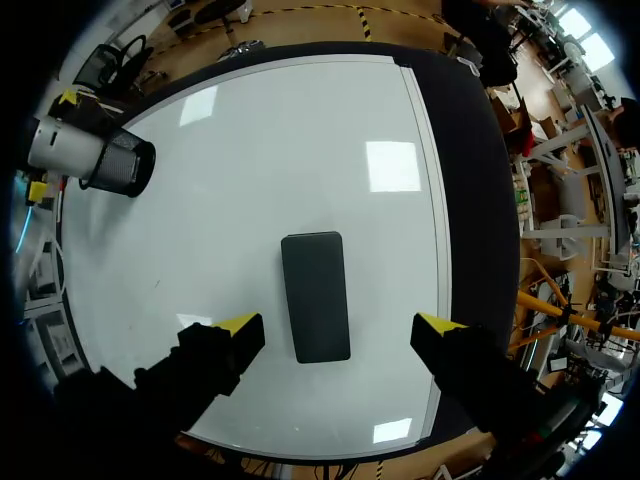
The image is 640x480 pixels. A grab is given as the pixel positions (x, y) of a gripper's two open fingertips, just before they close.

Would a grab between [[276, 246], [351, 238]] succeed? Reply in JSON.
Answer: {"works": false, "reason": "off_balance"}

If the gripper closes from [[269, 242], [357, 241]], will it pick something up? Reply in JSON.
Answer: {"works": false, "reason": "off_balance"}

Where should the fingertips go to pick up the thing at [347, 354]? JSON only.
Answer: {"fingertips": [[281, 297], [355, 291]]}

